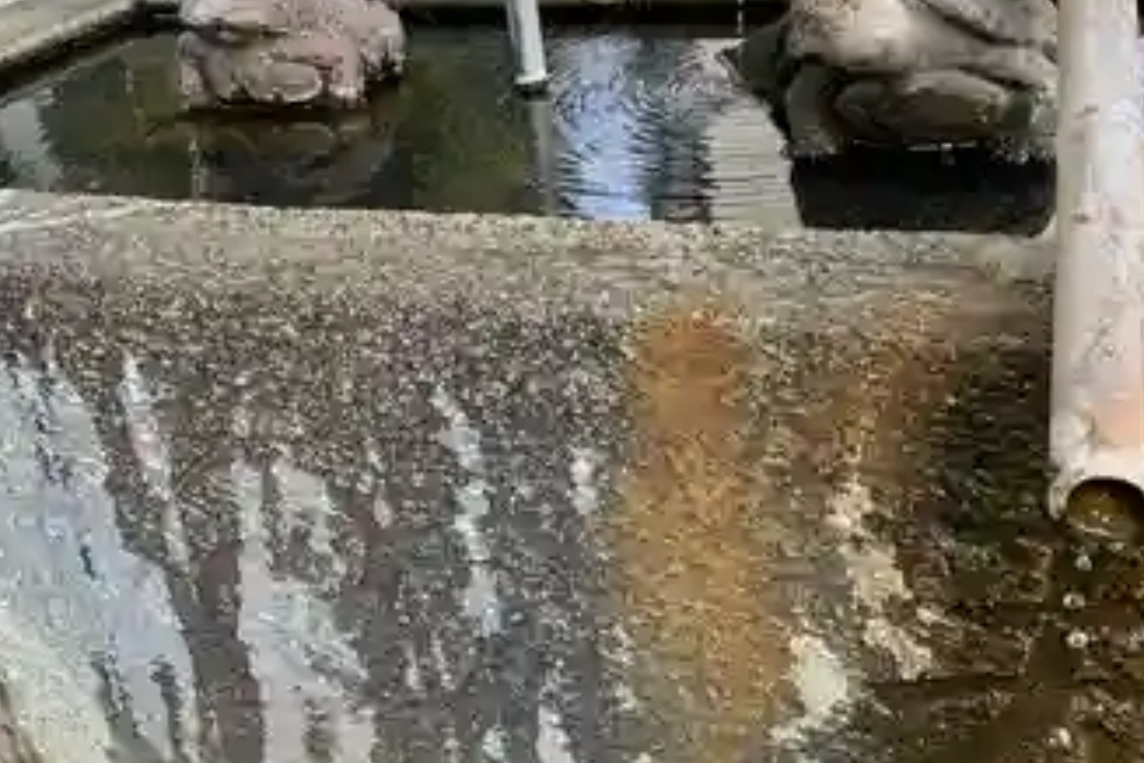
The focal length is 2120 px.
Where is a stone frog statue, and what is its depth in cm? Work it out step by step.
Location: (911, 40)
Opposite edges: (729, 57), (1054, 26)
Apparent size = √((1054 - 729)² + (57 - 26)²) = 326 px
Physical size ≈ 29.0 cm
Distance = focal length × physical size / apparent size = 2120 × 29.0 / 326 = 188.6 cm
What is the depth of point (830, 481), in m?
1.334
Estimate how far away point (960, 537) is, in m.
1.309
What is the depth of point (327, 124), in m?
2.279
